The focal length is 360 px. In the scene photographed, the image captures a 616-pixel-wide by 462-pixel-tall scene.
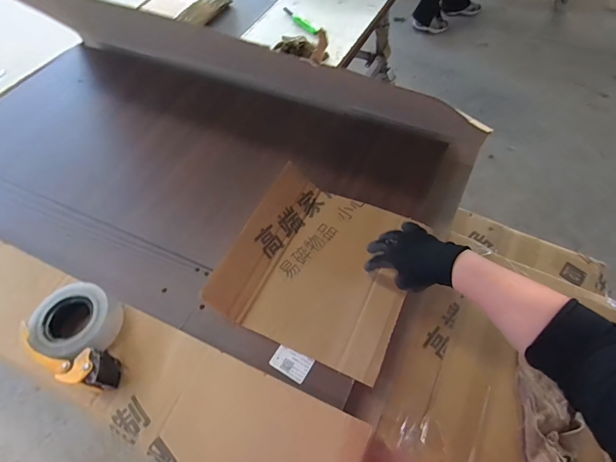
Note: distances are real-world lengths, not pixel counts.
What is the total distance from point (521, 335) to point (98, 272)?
66.7 centimetres

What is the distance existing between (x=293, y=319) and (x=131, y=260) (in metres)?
0.319

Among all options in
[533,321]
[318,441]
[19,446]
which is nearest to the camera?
[533,321]

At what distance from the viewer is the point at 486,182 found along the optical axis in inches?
63.10

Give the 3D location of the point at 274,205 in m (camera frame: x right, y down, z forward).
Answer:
(-0.055, -0.044, 0.641)

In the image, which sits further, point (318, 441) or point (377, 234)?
point (377, 234)

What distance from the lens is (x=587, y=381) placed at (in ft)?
1.023

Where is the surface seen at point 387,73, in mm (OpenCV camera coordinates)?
(437, -854, 1924)

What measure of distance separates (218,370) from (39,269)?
394mm

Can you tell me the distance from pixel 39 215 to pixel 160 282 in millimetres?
313

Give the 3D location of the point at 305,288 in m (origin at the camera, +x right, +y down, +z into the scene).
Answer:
(-0.001, 0.094, 0.601)

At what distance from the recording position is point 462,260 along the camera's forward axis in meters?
0.431

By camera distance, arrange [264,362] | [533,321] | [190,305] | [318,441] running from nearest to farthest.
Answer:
1. [533,321]
2. [318,441]
3. [264,362]
4. [190,305]

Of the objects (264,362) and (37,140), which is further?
(37,140)

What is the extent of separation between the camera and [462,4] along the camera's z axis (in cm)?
215.4

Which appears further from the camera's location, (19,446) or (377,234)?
(19,446)

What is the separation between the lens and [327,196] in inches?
27.53

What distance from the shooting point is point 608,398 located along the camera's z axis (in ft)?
0.936

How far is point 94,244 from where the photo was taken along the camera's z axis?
70.8 cm

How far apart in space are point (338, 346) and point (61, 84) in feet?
3.546

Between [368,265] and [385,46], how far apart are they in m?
1.643

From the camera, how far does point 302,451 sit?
18.54 inches

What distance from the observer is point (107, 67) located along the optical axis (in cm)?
109.1
